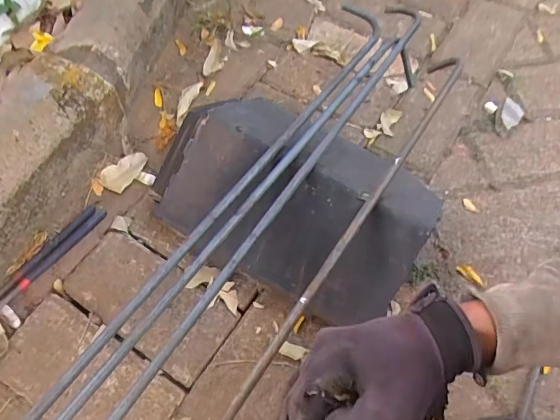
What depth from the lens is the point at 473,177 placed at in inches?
24.91

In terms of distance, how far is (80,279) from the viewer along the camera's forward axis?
54.6cm

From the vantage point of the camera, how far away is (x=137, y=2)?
0.625m

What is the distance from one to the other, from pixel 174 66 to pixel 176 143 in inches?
7.77

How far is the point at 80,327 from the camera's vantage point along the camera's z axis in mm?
519

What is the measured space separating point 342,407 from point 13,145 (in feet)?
1.469

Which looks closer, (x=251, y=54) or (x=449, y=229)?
(x=449, y=229)

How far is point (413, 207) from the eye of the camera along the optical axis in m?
0.510

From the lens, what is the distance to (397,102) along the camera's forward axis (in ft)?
2.285

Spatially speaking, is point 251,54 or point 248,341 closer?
point 248,341

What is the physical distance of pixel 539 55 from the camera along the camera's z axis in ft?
2.514

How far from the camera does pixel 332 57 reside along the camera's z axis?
0.722 meters

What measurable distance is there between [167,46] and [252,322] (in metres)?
0.446

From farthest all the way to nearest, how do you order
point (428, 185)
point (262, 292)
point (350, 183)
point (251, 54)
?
point (251, 54) > point (428, 185) > point (262, 292) > point (350, 183)

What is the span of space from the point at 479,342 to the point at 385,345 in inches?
2.60

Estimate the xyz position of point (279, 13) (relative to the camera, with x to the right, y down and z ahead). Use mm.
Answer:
(-1, -326, 756)

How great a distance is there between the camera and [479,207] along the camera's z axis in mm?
614

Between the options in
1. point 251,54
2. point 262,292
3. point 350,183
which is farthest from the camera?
point 251,54

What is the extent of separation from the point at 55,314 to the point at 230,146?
0.279 meters

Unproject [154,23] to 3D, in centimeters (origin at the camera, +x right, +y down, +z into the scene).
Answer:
(-17.9, -26.4, 64.6)

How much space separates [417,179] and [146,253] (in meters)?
0.371

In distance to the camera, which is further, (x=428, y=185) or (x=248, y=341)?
(x=428, y=185)

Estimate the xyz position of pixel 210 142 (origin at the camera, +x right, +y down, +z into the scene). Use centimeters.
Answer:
(-8.0, -7.8, 53.0)
